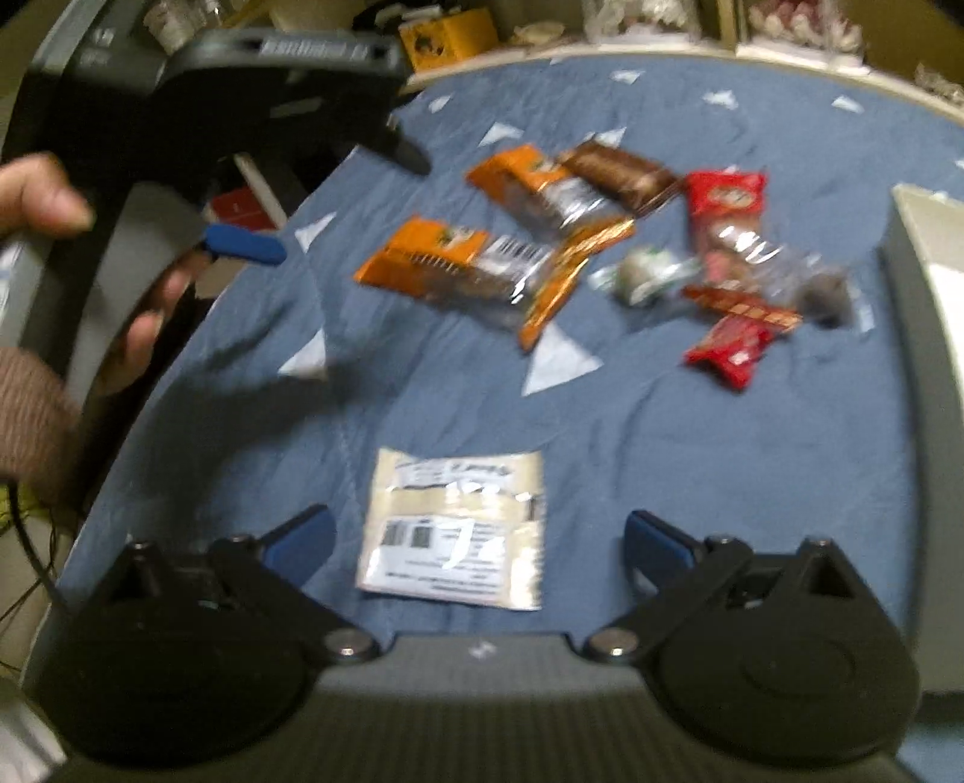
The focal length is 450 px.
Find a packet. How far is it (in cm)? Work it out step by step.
Pixel: (450, 528)
Opposite edges: (365, 523), (543, 532)
Size in the image = √((543 - 365)² + (532 - 523)²) = 178 px
Real size ≈ 7.3 cm
Depth = focal length × real size / size in the image = 450 × 7.3 / 178 = 18.5 cm
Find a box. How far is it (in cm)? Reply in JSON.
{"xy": [453, 39], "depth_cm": 54.9}
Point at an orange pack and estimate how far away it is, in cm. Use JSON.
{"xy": [429, 259], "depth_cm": 23.7}
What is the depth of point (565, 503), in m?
0.172
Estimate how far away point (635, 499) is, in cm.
16.5
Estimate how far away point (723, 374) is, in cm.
18.4
